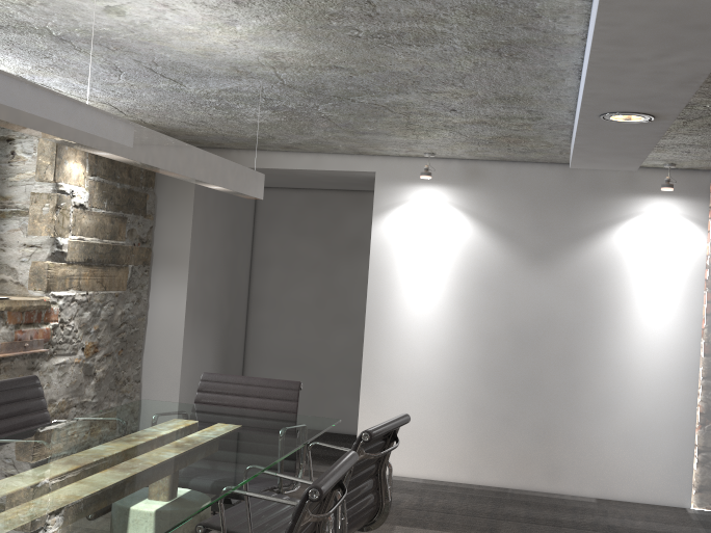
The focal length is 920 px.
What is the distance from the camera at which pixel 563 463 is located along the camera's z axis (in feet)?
19.6

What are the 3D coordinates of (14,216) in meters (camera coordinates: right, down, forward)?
(-1.95, -0.29, 5.31)

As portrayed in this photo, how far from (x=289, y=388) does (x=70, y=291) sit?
2014mm

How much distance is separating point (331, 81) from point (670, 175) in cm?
287

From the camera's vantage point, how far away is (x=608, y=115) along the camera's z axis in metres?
3.52

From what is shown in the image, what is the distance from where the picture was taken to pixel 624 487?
5.89 m

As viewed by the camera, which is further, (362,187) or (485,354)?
(362,187)

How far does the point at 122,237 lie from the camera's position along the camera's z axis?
20.1 feet

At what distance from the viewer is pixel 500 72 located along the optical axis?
3540 mm

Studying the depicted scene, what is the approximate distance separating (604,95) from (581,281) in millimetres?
2943

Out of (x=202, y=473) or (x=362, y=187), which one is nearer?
(x=202, y=473)

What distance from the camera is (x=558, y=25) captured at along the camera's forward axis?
285 cm

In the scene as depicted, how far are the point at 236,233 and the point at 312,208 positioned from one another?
71 cm

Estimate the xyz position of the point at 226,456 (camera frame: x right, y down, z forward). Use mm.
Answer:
(-421, 619, 3024)

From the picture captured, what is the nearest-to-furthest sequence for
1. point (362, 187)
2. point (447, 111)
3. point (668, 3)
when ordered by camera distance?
point (668, 3), point (447, 111), point (362, 187)

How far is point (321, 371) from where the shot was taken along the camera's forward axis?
7.72 meters

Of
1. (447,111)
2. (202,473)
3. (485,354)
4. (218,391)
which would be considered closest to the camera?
(202,473)

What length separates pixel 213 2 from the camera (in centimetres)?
288

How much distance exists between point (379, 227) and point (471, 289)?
0.75 meters

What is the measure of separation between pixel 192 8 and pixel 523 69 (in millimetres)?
1260

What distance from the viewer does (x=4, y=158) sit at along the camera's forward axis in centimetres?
532

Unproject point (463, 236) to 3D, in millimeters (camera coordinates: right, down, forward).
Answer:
(719, -202, 6135)

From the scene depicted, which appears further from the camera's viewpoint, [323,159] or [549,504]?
[323,159]
